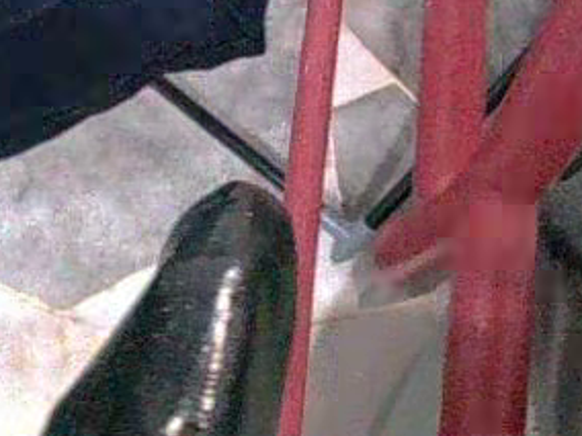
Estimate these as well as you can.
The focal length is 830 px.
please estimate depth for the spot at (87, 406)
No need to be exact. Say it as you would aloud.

Seven centimetres.

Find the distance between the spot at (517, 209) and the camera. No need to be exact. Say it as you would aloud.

Nine centimetres.

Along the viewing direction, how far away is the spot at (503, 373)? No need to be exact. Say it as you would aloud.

Nine centimetres.

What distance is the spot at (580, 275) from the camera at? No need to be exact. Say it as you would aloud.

Eight centimetres.

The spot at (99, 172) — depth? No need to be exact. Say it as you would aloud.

Eighty-one centimetres.

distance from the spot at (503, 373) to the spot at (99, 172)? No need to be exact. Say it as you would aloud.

Seventy-six centimetres.

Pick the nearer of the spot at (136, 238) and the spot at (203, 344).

The spot at (203, 344).

